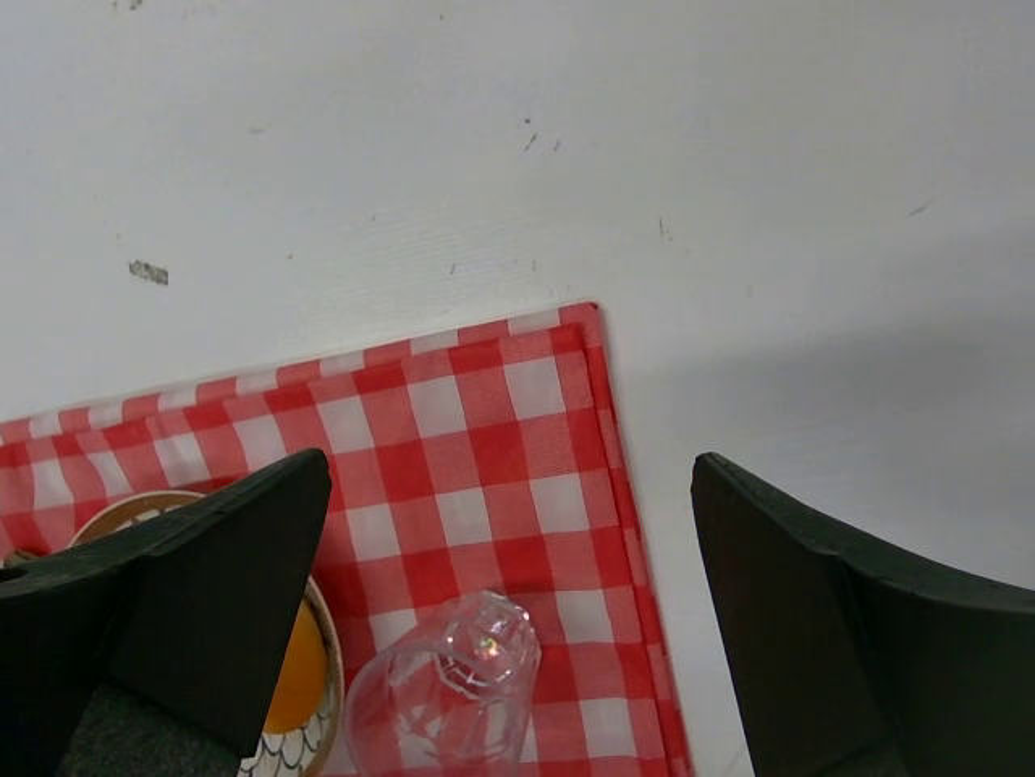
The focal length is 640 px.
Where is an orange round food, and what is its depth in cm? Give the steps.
Position in the image: (303, 670)
Edge pixels: (287, 730), (318, 626)
Apparent span = sqrt((318 - 287)**2 + (730 - 626)**2) = 109 px
Physical span ~ 5.7 cm
Distance = focal length * physical span / apparent span = 640 * 5.7 / 109 = 33.5 cm
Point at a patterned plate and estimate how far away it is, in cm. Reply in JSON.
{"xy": [296, 753], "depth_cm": 37.2}
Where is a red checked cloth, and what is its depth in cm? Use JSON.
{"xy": [473, 445], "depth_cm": 35.2}
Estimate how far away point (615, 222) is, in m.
0.337
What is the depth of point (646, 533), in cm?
34.2
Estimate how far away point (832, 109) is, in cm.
31.2
